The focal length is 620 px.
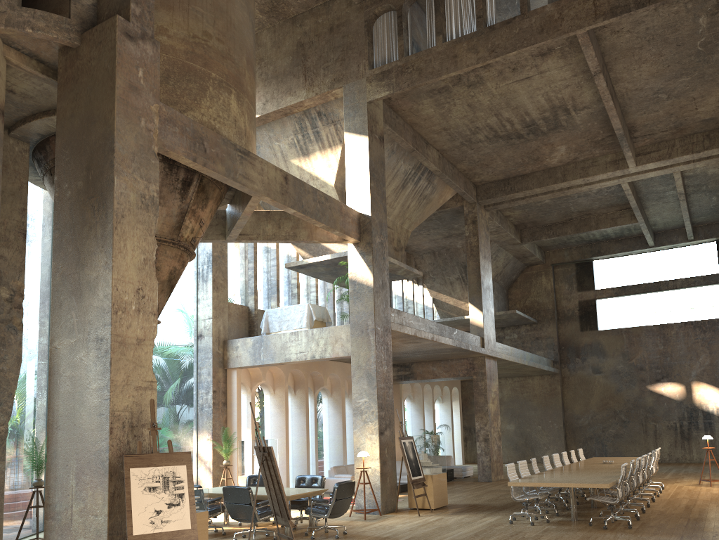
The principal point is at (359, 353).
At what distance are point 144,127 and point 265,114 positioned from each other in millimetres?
8380

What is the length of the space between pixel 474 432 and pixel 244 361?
16197mm

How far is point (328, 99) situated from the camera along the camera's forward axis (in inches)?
566

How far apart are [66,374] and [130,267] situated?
1396 mm

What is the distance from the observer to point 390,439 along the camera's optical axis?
13.0 meters

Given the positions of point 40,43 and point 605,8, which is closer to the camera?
point 40,43

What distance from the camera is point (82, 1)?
24.3ft

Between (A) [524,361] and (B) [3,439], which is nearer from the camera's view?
(B) [3,439]

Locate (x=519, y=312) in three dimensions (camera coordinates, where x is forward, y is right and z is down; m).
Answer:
(25.13, 6.51, -1.67)

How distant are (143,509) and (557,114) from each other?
45.5ft

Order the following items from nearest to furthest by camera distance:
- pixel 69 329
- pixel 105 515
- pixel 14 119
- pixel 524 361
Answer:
pixel 105 515 < pixel 69 329 < pixel 14 119 < pixel 524 361

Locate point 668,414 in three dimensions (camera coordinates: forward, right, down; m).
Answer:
(24.90, 12.45, 2.46)

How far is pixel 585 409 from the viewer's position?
26.6 m

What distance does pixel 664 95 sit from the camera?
14664 millimetres

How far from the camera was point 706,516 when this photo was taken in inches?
430

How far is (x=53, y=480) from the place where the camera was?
6.85 metres

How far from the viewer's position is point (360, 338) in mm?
13004

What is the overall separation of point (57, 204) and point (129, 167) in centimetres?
106

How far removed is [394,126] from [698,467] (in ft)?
52.9

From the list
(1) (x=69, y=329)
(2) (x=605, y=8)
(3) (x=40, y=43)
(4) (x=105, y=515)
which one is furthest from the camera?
(2) (x=605, y=8)

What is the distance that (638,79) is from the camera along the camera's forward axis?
45.8ft

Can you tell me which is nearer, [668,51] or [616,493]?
[616,493]

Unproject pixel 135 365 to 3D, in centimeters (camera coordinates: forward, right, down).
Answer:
(680, -247, 13)
